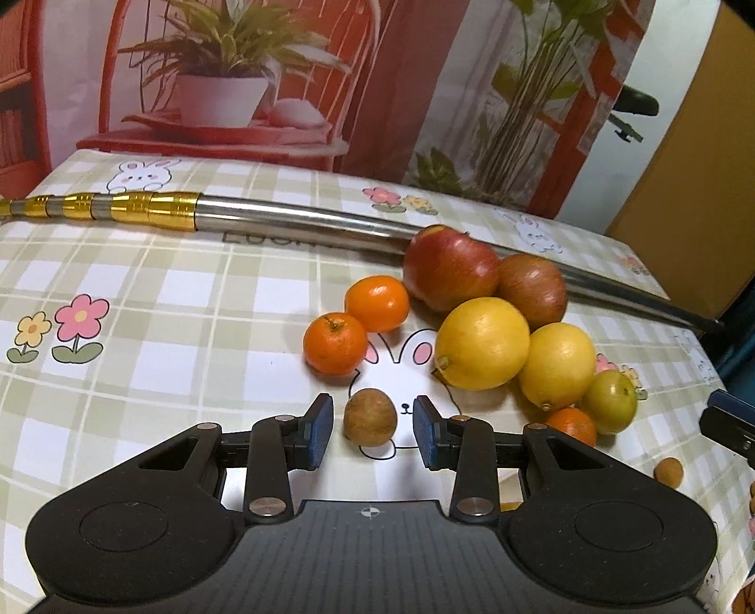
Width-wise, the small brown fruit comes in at 1.0 inches.
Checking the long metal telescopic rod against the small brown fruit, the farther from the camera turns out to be the long metal telescopic rod.
